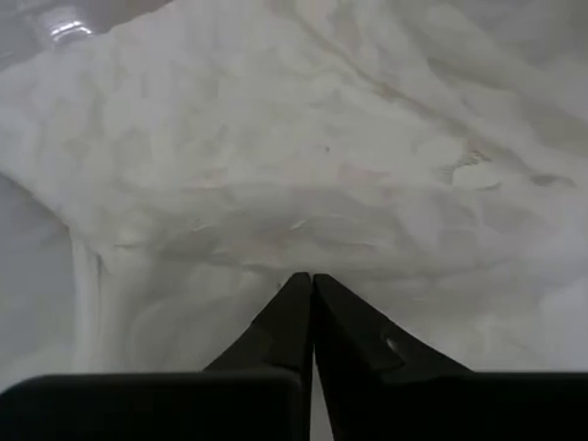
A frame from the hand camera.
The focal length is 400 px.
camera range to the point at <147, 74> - 15.2 cm
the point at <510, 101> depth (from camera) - 16.9 cm
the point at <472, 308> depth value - 14.0 cm
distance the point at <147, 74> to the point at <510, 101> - 14.8 cm
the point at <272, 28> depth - 16.0 cm
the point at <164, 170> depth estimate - 13.8 cm
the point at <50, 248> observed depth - 14.6 cm
